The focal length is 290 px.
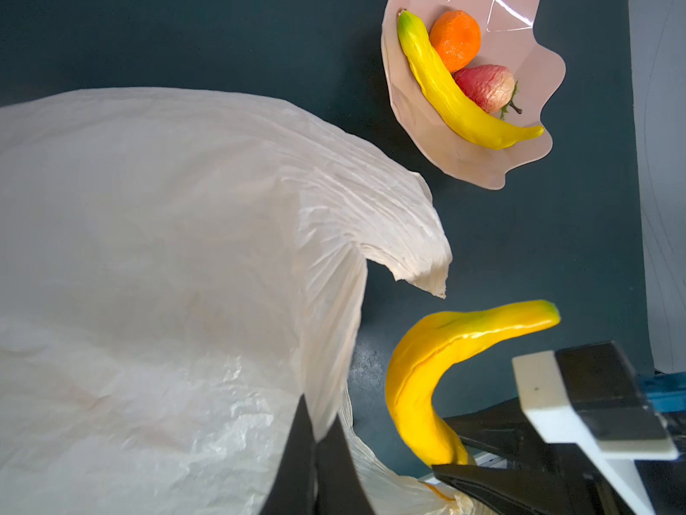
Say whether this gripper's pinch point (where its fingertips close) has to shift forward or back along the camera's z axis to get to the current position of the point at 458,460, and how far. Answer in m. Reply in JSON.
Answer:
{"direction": "forward", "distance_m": 0.131}

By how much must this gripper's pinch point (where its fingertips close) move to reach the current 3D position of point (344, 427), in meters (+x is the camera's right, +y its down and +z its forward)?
(0.011, 0.127, 0.231)

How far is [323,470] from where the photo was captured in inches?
2.63

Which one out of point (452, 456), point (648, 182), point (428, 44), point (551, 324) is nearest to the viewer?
point (551, 324)

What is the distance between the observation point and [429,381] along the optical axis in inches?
7.00

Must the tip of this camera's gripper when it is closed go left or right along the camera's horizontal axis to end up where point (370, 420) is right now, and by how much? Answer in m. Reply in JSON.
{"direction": "right", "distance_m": 0.040}

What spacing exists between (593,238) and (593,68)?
0.822 ft

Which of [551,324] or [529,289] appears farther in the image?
[529,289]

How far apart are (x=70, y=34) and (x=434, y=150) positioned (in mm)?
348

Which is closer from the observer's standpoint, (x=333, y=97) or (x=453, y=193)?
(x=333, y=97)

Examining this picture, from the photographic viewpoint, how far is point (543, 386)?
0.521 feet

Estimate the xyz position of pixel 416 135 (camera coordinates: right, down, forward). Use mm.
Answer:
(76, -121, 312)

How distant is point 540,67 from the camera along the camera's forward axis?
364 millimetres

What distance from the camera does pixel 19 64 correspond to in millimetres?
200

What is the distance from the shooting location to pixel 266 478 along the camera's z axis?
0.23 m

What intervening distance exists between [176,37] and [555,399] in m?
0.37

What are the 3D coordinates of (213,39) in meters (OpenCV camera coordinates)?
(-0.124, -0.195, 0.258)

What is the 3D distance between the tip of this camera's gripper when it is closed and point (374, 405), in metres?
0.28

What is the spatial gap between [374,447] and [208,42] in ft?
1.44

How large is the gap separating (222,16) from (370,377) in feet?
1.26

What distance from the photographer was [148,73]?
23.7cm

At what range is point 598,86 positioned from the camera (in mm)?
495

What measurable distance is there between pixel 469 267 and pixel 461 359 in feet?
0.81

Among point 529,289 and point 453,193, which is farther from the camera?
point 529,289

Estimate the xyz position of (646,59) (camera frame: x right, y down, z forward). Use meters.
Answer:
(0.507, -0.313, 0.533)

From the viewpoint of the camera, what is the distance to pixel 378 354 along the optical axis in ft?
1.14

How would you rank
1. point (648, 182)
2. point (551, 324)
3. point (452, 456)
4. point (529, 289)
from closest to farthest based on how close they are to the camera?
point (551, 324)
point (452, 456)
point (529, 289)
point (648, 182)
